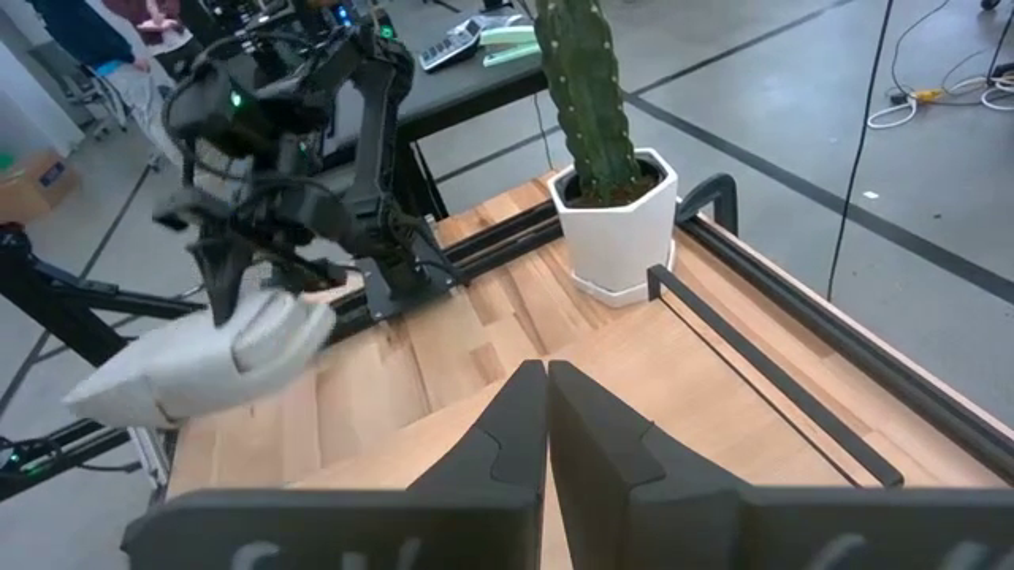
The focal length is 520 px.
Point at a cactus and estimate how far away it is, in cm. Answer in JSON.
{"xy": [572, 26], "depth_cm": 44.7}
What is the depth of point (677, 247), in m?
0.671
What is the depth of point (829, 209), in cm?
190.1
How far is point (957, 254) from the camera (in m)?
1.590
